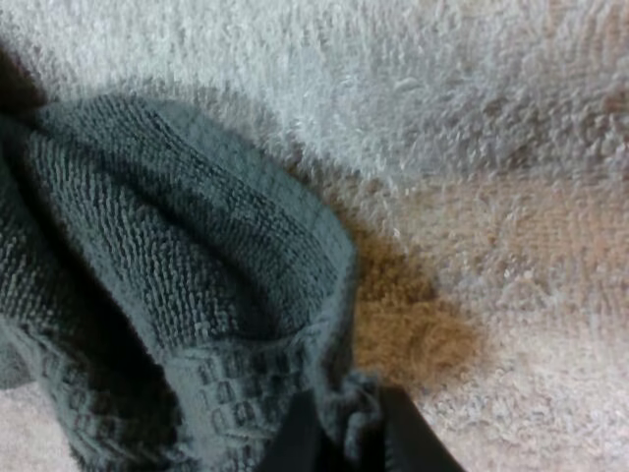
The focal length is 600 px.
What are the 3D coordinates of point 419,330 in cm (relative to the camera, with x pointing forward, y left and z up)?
(16.8, -2.7, -2.4)

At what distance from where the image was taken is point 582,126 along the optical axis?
12.9 cm

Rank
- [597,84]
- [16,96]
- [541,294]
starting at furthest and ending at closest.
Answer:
[16,96] > [541,294] > [597,84]

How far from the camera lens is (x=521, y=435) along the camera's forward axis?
171 mm

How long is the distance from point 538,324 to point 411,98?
0.214 feet

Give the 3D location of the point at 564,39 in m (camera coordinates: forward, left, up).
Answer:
(0.123, -0.050, 0.042)

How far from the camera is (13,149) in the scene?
14.4 cm

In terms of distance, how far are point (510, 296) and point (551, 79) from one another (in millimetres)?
55

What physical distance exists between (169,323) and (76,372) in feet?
0.080

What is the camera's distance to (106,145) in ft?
0.471

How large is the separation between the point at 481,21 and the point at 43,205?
107 mm

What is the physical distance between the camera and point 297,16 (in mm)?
144

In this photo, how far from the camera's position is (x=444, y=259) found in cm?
15.7

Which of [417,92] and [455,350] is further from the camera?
[455,350]

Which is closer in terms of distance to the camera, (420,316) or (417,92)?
(417,92)

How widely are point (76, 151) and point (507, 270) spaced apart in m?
0.109

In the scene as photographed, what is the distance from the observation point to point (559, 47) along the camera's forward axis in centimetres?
12.4

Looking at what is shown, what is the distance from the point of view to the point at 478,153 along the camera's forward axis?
5.57 inches

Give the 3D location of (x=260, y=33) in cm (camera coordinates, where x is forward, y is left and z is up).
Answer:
(14.9, 1.5, 5.2)

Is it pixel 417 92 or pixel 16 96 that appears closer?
pixel 417 92

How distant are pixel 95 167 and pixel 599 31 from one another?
113 millimetres

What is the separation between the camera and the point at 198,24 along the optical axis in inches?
6.10

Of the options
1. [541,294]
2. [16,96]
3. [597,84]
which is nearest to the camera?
[597,84]
